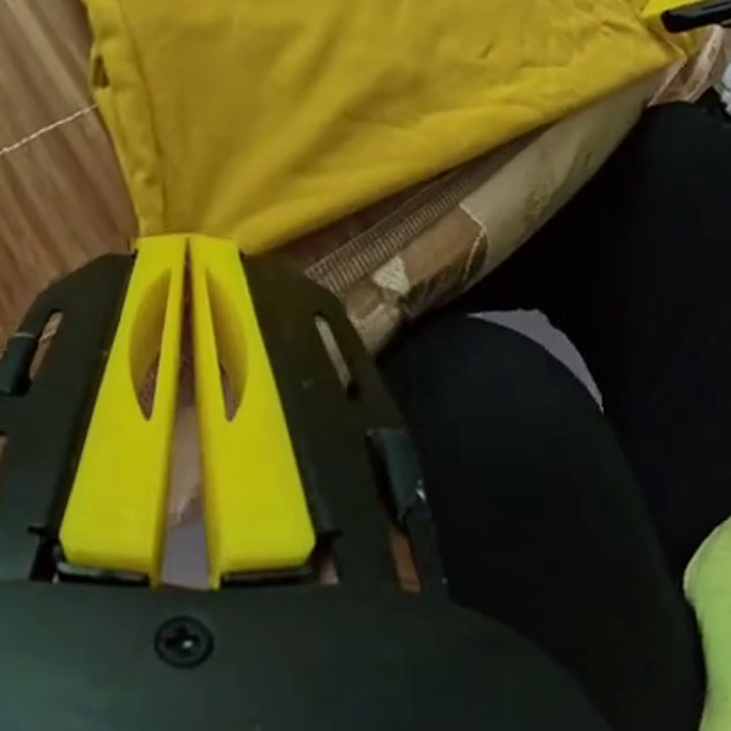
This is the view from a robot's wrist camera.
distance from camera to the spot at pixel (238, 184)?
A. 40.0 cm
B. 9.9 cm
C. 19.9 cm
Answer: C
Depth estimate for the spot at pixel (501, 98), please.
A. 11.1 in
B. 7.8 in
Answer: A
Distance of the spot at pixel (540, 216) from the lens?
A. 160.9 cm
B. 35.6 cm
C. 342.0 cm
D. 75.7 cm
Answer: B
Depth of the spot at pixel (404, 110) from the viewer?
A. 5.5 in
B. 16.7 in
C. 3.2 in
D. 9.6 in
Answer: D
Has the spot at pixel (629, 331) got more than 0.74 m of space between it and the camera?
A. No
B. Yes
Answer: A
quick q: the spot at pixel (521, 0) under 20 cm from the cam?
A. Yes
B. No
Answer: B
